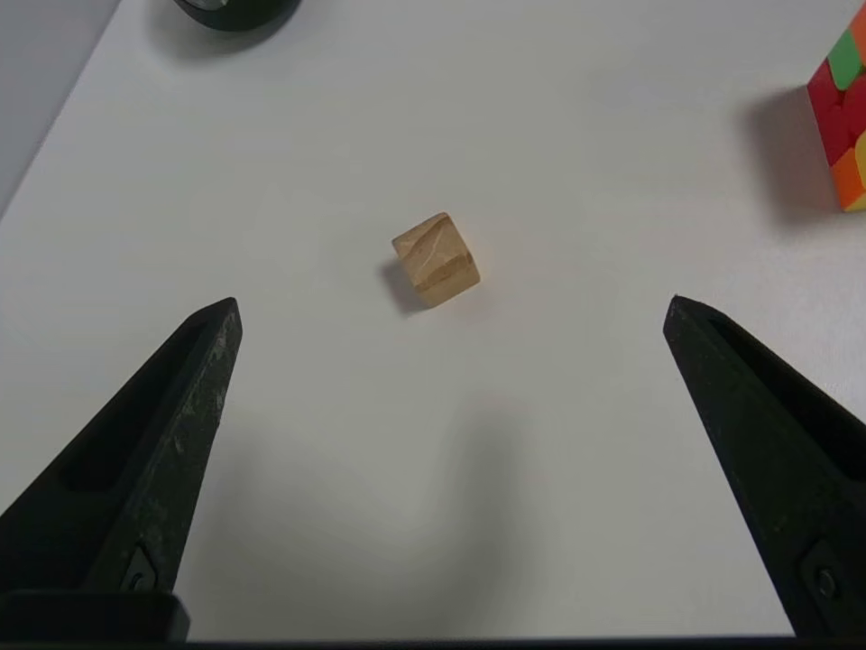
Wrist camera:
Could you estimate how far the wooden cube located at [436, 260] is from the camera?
Estimated at 22.3 centimetres.
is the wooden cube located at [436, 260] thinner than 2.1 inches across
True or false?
True
